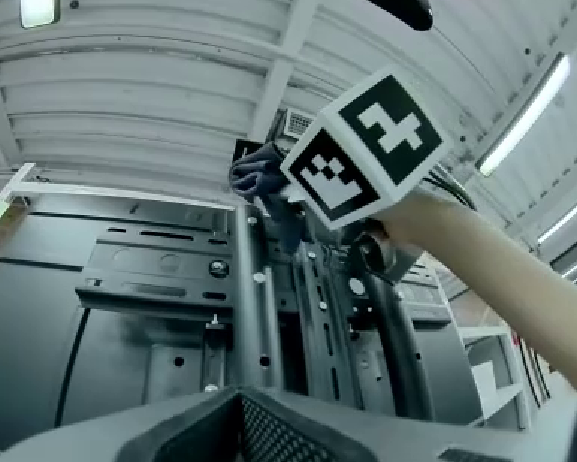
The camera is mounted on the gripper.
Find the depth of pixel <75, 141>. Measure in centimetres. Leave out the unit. 131.2
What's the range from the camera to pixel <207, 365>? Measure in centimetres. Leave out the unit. 23.5
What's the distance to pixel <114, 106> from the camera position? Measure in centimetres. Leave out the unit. 126.5
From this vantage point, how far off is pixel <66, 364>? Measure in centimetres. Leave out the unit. 17.4
